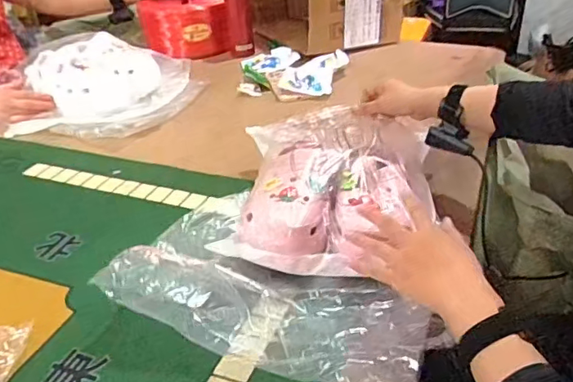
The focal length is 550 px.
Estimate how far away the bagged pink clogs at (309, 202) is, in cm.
77.5
